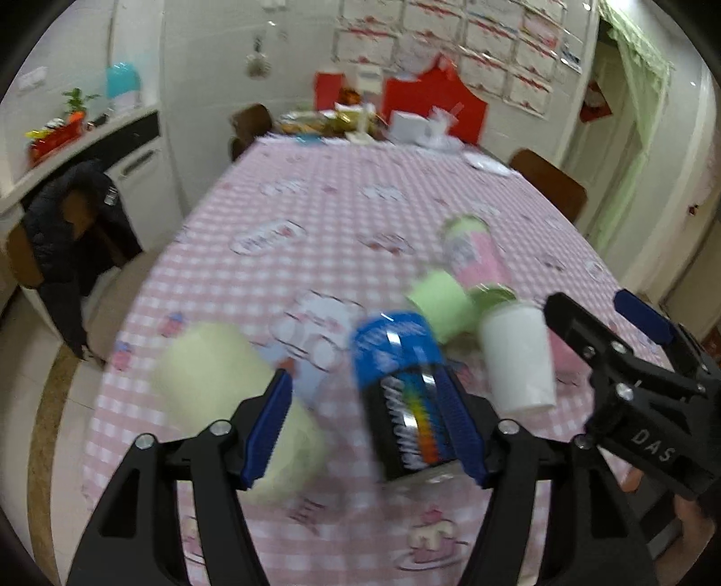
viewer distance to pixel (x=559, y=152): 111 centimeters
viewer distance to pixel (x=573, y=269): 40 centimeters
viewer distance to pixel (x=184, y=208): 126 centimeters
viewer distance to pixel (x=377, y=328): 18 centimeters
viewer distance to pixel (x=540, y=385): 17 centimeters
